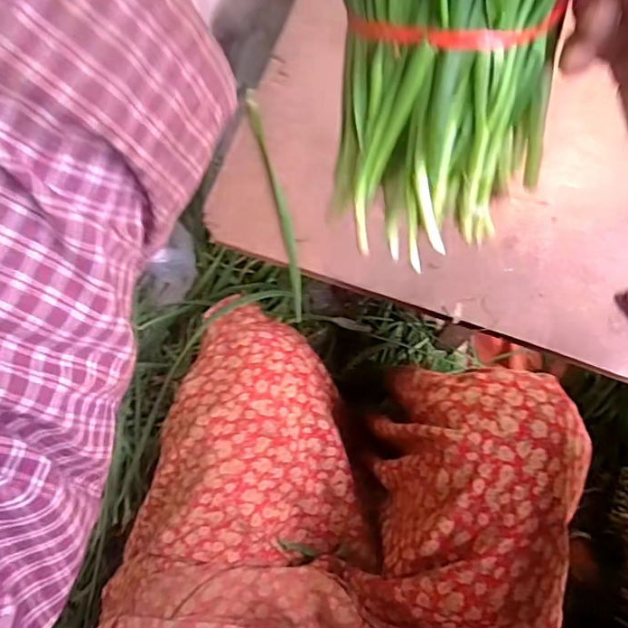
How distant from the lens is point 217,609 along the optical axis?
1.261 feet

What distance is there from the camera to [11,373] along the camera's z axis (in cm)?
19.8

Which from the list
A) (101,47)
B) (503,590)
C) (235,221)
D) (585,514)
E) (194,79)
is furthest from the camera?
(585,514)

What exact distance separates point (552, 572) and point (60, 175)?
1.177ft

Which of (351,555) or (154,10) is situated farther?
(351,555)

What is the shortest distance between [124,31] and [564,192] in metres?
0.402

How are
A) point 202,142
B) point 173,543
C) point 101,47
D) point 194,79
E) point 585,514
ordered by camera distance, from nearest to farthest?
1. point 101,47
2. point 194,79
3. point 202,142
4. point 173,543
5. point 585,514

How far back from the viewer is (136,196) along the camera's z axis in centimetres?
23.5

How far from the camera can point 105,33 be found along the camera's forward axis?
18.3cm

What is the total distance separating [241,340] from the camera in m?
0.473

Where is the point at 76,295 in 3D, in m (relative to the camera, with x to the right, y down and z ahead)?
(-0.093, -0.007, 0.210)

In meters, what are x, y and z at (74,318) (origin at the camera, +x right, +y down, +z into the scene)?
(-0.094, 0.002, 0.211)

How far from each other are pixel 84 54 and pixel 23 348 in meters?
0.111

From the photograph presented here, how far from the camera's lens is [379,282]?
0.445 m

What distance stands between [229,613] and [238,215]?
12.65 inches

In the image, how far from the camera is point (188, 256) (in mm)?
622

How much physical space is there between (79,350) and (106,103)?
9.8 centimetres

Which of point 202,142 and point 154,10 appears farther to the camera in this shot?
point 202,142

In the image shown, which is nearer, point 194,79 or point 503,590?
point 194,79

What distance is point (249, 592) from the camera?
1.272ft

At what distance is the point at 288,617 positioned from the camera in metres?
0.381

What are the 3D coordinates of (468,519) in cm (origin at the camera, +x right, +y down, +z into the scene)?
(10.2, 13.5, 33.2)

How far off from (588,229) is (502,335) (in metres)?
0.123
